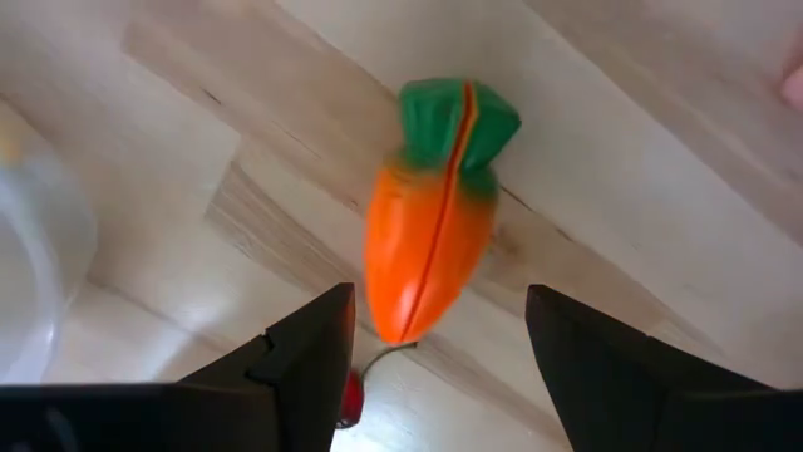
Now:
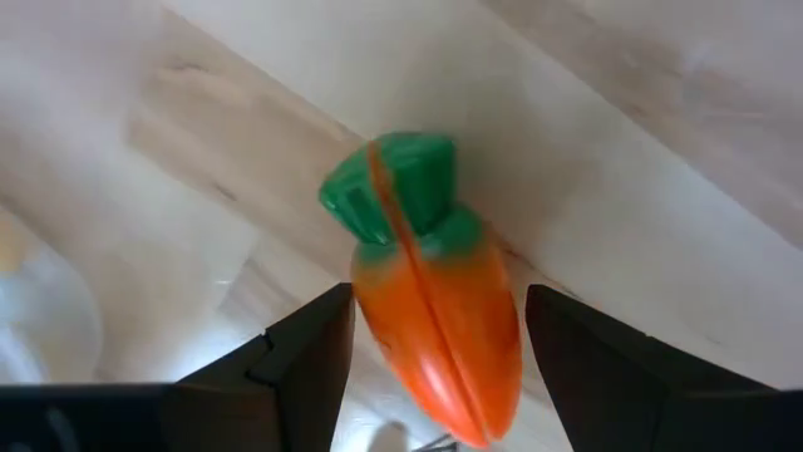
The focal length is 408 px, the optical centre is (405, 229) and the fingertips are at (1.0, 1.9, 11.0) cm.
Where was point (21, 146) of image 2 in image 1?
[22, 45]
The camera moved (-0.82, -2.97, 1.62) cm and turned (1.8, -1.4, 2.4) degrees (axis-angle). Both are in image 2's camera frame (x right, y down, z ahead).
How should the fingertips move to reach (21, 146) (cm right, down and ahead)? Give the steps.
Match in image 1: (22, 45)
Lens distortion: small
Without the rotation = (22, 45) rotated by (-1.8, 1.4, -2.4) degrees = (38, 79)
Disparity in y = 79 - 146 = -67 px
Pixels from centre = 79 - 229 = -150 px
Depth = (focal length * move down - pixels from centre * move ahead) / disparity = (408 * (-2.97) - (-150) * 1.62) / (-67) = (-1211.76 - (-243)) / (-67) = -968.76 / (-67) = 14.5 cm
Right of the camera ~ -13.8 cm
Down from the camera ~ -3.0 cm
From the fingertips = (right, down, depth) - fingertips = (-13.8, -3.0, 14.5) - (1.0, 1.9, 11.0) = (-14.8, -4.9, 3.5) cm
Between the fingers? no
